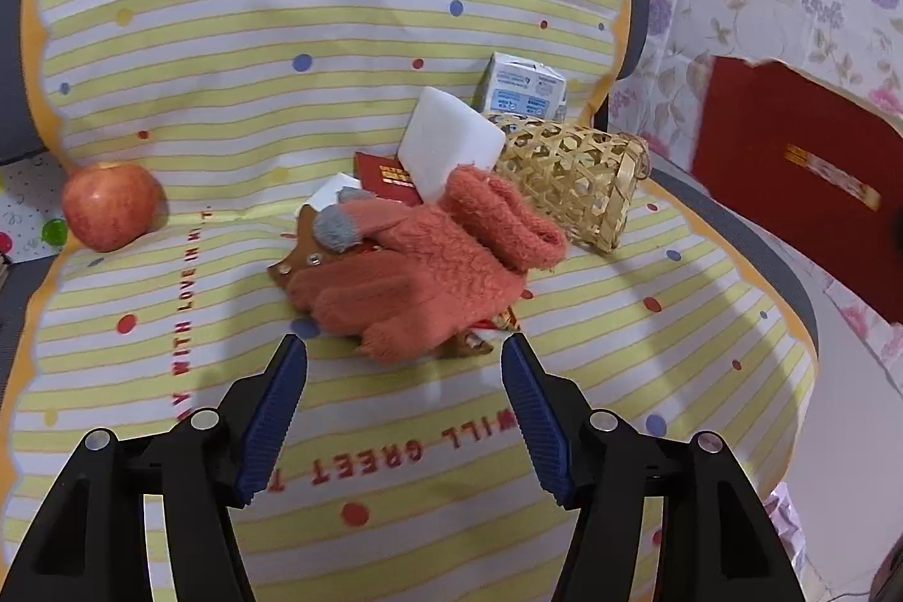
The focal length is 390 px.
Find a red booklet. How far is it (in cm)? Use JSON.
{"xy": [386, 178], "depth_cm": 30.1}
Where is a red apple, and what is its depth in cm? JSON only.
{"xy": [110, 206], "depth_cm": 22.1}
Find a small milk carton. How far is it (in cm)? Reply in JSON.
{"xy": [522, 86], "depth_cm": 30.6}
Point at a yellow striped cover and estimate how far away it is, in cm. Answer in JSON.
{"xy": [335, 3], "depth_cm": 24.3}
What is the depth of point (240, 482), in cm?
6.1
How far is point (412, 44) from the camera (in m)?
0.289
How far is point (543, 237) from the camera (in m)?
0.193
